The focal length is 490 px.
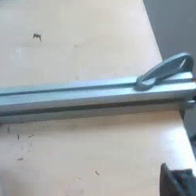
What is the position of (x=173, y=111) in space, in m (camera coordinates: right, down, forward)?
(0.085, 0.015, 0.562)

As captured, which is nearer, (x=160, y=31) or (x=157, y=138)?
(x=157, y=138)

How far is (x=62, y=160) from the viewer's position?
506 millimetres

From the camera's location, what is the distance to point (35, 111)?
54.7 centimetres

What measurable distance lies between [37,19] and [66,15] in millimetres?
43

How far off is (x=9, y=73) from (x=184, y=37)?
67.4 centimetres

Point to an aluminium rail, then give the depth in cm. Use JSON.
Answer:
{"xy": [87, 96], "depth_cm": 54.8}

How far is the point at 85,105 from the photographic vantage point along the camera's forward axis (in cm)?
55.4

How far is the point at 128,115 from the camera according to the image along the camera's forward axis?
21.87 inches

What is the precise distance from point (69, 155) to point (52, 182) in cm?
3.9

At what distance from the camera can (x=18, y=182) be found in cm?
48.3

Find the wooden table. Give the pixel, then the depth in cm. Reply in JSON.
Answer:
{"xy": [79, 178], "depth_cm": 48.9}

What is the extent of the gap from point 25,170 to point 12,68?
0.172 m

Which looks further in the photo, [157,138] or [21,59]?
[21,59]

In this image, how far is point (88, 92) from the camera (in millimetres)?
557

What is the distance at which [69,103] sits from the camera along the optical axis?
54.9 cm

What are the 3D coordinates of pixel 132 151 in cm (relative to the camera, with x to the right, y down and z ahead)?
(3.6, 5.7, 51.5)

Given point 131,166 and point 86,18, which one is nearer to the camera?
point 131,166

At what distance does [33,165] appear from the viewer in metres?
0.501
